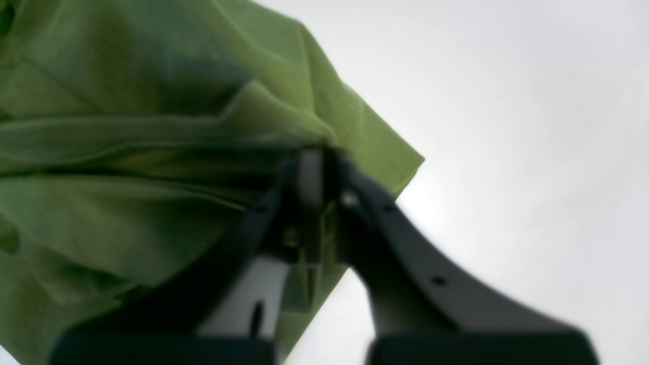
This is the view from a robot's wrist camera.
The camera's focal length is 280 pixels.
What's the length of the vector from the T-shirt seen at 151,127 to the spot at pixel 149,158? Answer in a sentence.
Answer: I'd say 15 millimeters.
What's the length of the vector from the spot at pixel 494,262 to the spot at pixel 323,45? Answer in a sentence.
Answer: I'd say 172 millimeters.
What's the length of the vector from the spot at pixel 212,176 to the spot at pixel 449,100? Answer in a sentence.
Answer: I'd say 144 millimeters.
What's the length of the vector from the spot at pixel 440,15 to the spot at pixel 245,268? Answer in a sentence.
Answer: I'd say 182 millimeters.
For this image, determine the depth of the T-shirt seen at 151,127. Tell me briefly.
Answer: Around 123 millimeters.
how far away is the spot at pixel 440,15 from the camera in this shot
Tell me briefly.
Answer: About 167 millimeters.
what's the gap in depth from the spot at pixel 149,158 to the spot at pixel 494,262
Answer in a sentence.
Answer: It's 49 millimeters farther away.
